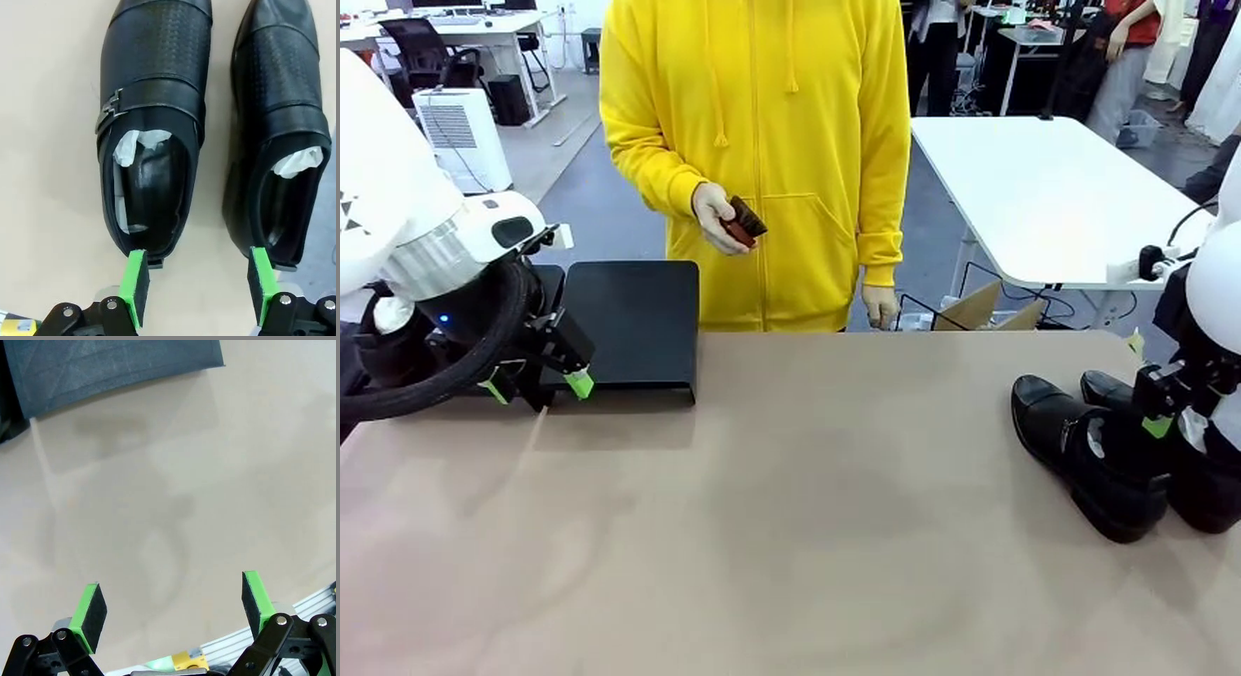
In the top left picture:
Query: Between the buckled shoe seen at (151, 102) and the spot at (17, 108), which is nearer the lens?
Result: The buckled shoe seen at (151, 102)
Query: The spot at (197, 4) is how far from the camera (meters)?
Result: 0.217 m
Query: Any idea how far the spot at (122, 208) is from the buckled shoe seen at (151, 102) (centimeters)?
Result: 9.9 cm
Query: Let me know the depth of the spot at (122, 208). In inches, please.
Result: 9.6 in
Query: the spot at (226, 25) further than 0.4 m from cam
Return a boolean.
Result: False
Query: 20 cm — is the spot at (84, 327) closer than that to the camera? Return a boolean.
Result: True
